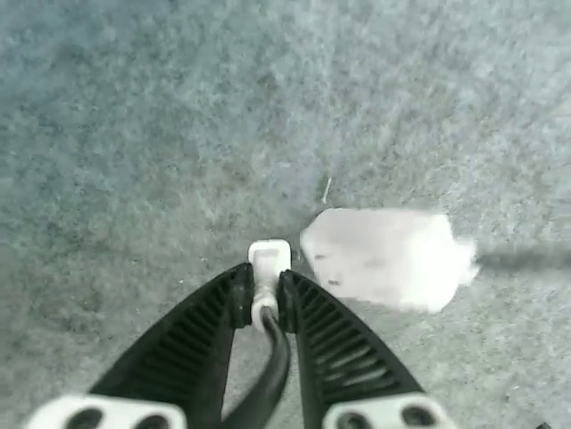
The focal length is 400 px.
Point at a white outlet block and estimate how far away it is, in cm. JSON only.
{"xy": [383, 257], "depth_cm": 16.9}
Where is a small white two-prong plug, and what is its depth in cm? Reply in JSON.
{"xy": [267, 257], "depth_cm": 15.5}
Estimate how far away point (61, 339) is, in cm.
16.3
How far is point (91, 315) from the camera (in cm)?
16.1
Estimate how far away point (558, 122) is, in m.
0.157
